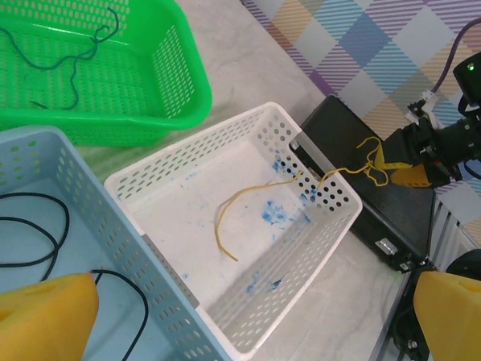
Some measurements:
In the image, the sideways direction away from the green basket located at (143,89) for the gripper is right.
The green basket located at (143,89) is placed, relative to the blue basket located at (42,162), to the right in this shot.
depth from camera, the blue basket located at (42,162) vs the green basket located at (143,89): closer
Vertical direction of the green basket located at (143,89) from the blue basket located at (42,162) in the frame: up
